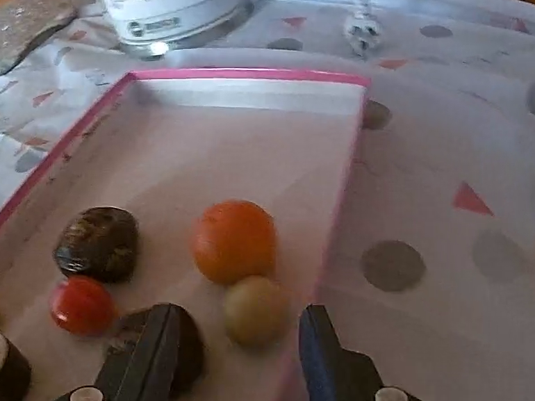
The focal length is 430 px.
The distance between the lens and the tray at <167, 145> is 0.29 meters.
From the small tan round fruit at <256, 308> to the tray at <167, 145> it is 0.16 meters.
